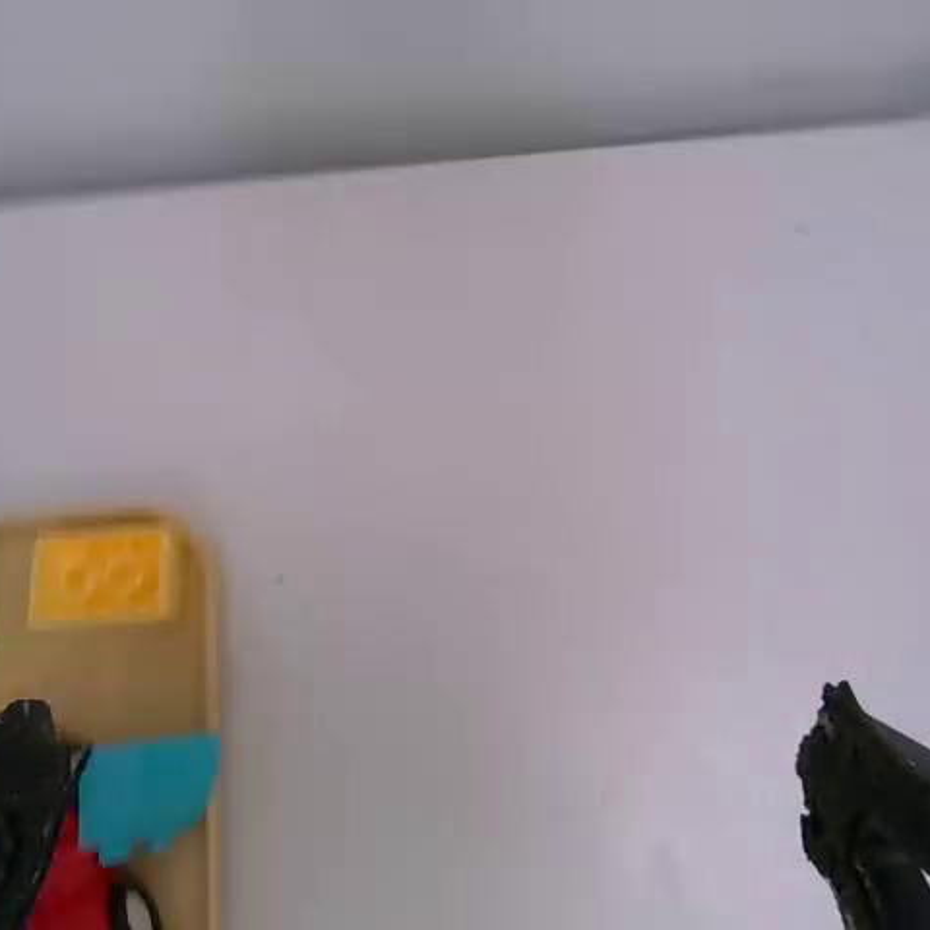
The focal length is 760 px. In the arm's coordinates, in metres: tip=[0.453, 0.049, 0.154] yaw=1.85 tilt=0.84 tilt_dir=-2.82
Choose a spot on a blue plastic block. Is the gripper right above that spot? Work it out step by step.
Blue plastic block: pixel (148, 791)
Where the gripper would land: (451, 763)
Gap right in the picture: about -0.094 m
Gap up in the picture: about -0.007 m
Picture right, in the arm's axes = (cos(yaw), sin(yaw)) = (cos(1.85), sin(1.85)) = (-0.276, 0.961)
Picture up, in the arm's axes = (-sin(yaw), cos(yaw)) = (-0.961, -0.276)
Move = gap right * picture right + gap up * picture up = -0.094 * (-0.276, 0.961) + (-0.007) * (-0.961, -0.276) = (0.033, -0.088) m
Goal = tip + move = (0.453, 0.049) + (0.033, -0.088) = (0.486, -0.039) m
Length of the move = sqrt(0.033^2 + (-0.088)^2) = 0.094 m
Lined up (within 0.02 m)? 0.094 >= 0.02, so no
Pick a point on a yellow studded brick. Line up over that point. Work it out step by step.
Yellow studded brick: pixel (103, 572)
Where the gripper would land: (451, 763)
Gap right in the picture: about -0.122 m
Gap up in the picture: about 0.064 m
Picture right, in the arm's axes = (cos(yaw), sin(yaw)) = (cos(1.85), sin(1.85)) = (-0.276, 0.961)
Picture up, in the arm's axes = (-sin(yaw), cos(yaw)) = (-0.961, -0.276)
Move = gap right * picture right + gap up * picture up = -0.122 * (-0.276, 0.961) + 0.064 * (-0.961, -0.276) = (-0.028, -0.135) m
Goal = tip + move = (0.453, 0.049) + (-0.028, -0.135) = (0.425, -0.086) m
Length of the move = sqrt((-0.028)^2 + (-0.135)^2) = 0.138 m
Lined up before moving (within 0.02 m)? 0.138 >= 0.02, so no
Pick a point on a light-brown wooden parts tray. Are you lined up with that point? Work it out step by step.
Light-brown wooden parts tray: pixel (208, 669)
Where the gripper would land: (451, 763)
Gap right in the picture: about -0.087 m
Gap up in the picture: about 0.033 m
Picture right, in the arm's axes = (cos(yaw), sin(yaw)) = (cos(1.85), sin(1.85)) = (-0.276, 0.961)
Picture up, in the arm's axes = (-sin(yaw), cos(yaw)) = (-0.961, -0.276)
Move = gap right * picture right + gap up * picture up = -0.087 * (-0.276, 0.961) + 0.033 * (-0.961, -0.276) = (-0.008, -0.093) m
Goal = tip + move = (0.453, 0.049) + (-0.008, -0.093) = (0.445, -0.044) m
Length of the move = sqrt((-0.008)^2 + (-0.093)^2) = 0.093 m
Lined up (within 0.02 m)? 0.093 >= 0.02, so no
